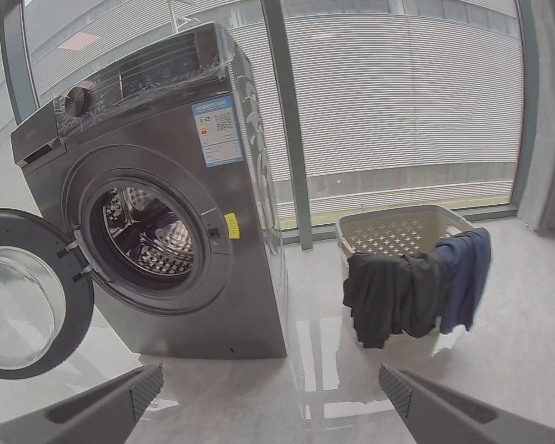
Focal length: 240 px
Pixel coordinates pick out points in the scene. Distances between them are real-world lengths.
the spot at <391, 139> to the spot at <384, 403> straight line: 114.0 cm
the spot at <432, 110> compared to the spot at <161, 99>, nearer: The spot at <161, 99>
distance from camera to the spot at <401, 231>: 73.8 cm
the spot at <432, 110> to the spot at <466, 216> dist: 64.7 cm
the spot at <462, 248> / the spot at <161, 99> distance: 69.3 cm
measured depth of the spot at <391, 139>: 112.9 cm
sensor-to-spot at <462, 248> distance: 48.0 cm
the spot at <466, 216> depth (from camera): 121.3 cm
